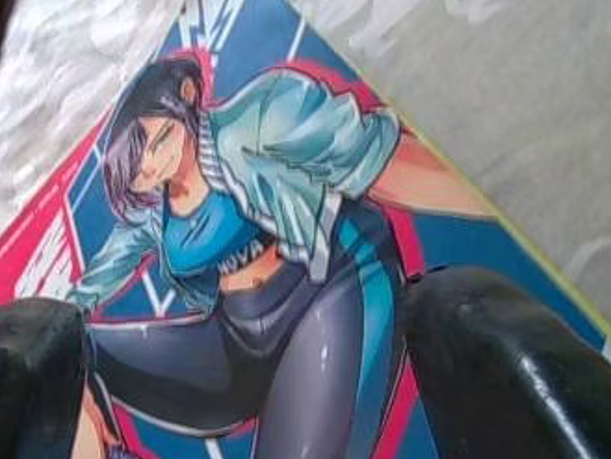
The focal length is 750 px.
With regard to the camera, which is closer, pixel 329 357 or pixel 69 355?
pixel 69 355

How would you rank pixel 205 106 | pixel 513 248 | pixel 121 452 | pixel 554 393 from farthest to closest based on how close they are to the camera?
1. pixel 205 106
2. pixel 121 452
3. pixel 513 248
4. pixel 554 393

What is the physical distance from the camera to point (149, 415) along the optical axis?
0.151 meters

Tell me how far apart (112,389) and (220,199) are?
1.94 inches

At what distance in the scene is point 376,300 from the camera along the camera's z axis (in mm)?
127

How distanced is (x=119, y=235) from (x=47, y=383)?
11.7 centimetres

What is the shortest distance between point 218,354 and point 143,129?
8.2 centimetres

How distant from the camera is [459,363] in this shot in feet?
0.286

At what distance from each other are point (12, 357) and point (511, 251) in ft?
0.250

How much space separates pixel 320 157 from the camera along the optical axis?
0.500ft

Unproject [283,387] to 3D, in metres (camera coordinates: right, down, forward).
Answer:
(-0.004, 0.029, 0.132)

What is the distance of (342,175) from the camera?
146mm

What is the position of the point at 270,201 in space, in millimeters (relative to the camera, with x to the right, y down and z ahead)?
(-8, -5, 156)

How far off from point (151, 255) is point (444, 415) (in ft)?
0.319

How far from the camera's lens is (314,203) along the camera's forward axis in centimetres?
14.7

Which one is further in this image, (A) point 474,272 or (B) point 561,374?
(A) point 474,272

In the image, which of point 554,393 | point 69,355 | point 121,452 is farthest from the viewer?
point 121,452

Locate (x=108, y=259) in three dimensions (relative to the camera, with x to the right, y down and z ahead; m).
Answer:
(-0.050, 0.008, 0.187)

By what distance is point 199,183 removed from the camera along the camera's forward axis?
177mm

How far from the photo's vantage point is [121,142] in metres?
0.208

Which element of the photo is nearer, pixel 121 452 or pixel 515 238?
pixel 515 238

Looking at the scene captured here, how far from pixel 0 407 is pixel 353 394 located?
68 mm

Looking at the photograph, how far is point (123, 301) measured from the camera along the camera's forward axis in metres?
0.174
